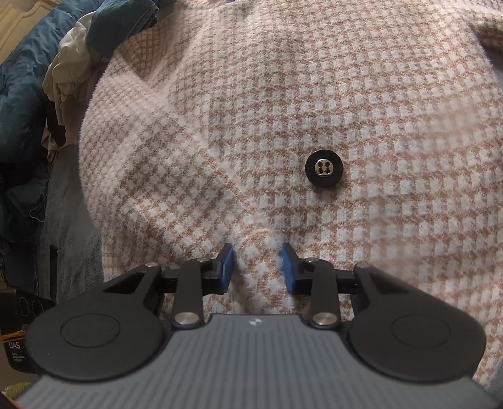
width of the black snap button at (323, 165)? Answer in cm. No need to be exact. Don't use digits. Three centimetres.
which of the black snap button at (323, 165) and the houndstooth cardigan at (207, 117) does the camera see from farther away The houndstooth cardigan.
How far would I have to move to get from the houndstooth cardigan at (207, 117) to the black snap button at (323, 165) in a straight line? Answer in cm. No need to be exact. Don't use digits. Eleven centimetres.
